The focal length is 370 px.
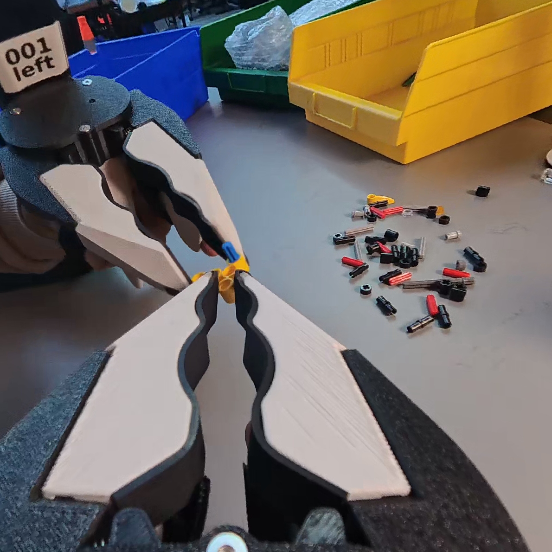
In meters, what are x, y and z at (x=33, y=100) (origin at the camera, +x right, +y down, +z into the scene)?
(-0.136, -0.097, 0.202)

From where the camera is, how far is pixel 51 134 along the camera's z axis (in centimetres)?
18.8

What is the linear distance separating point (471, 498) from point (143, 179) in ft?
0.644

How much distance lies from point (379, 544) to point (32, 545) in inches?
2.05

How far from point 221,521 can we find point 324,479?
5.14 inches

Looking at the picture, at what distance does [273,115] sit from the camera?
1.870ft

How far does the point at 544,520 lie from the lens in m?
0.157

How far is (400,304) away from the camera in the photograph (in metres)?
0.258

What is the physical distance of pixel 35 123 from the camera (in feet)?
0.630

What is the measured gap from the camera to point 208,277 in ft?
0.411

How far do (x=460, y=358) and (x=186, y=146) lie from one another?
0.191m

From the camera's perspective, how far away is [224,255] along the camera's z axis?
0.574ft

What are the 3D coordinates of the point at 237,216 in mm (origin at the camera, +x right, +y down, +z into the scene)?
(-41, -56, 369)

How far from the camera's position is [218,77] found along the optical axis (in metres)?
0.608

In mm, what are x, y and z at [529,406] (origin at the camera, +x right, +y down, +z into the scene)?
(123, 66, 196)

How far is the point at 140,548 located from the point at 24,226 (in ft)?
0.978

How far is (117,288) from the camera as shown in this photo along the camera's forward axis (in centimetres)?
30.5
